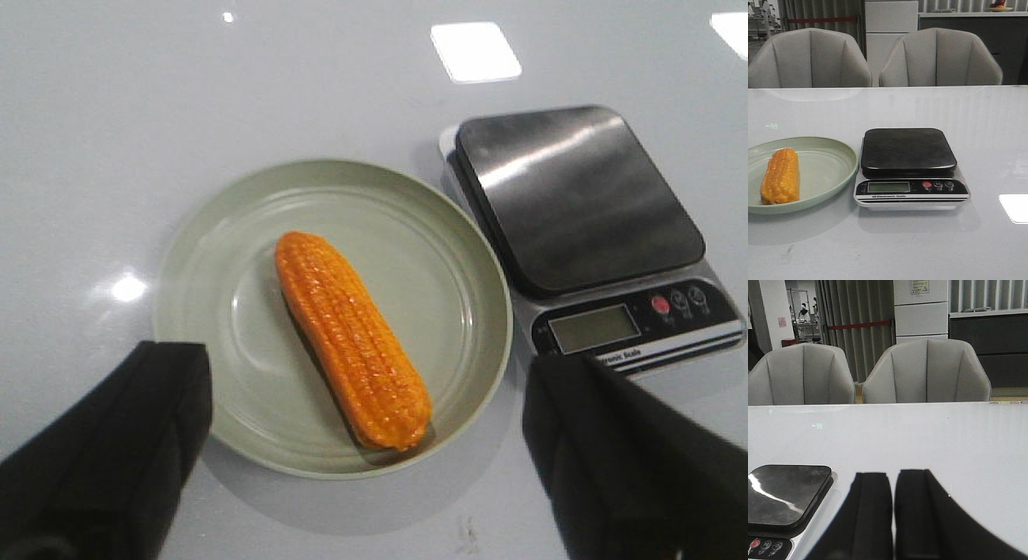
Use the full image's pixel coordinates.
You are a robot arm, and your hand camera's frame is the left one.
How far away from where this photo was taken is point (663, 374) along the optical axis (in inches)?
14.29

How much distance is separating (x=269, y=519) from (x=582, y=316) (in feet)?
0.683

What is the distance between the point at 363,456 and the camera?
0.942ft

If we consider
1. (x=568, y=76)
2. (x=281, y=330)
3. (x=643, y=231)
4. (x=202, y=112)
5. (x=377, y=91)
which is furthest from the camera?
(x=568, y=76)

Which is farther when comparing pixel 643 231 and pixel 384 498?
pixel 643 231

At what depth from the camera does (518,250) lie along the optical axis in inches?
13.56

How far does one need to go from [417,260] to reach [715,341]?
0.188m

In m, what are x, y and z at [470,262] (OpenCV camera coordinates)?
(0.060, 0.005, 0.359)

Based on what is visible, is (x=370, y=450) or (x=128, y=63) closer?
(x=370, y=450)

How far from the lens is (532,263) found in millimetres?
342

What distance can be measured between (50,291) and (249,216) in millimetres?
117

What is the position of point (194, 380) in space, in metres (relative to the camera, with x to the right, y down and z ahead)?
(-0.030, 0.021, 0.097)

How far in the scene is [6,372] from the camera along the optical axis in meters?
0.298

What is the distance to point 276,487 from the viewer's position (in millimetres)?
291

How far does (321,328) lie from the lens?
0.962 ft

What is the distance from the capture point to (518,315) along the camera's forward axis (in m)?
0.338

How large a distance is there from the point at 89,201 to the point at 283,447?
0.654 ft

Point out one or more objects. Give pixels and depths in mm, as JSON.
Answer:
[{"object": "plate", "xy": [456, 280], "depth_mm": 359}, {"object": "scale", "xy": [591, 217], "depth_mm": 369}, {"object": "corn", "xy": [350, 338], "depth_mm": 289}]
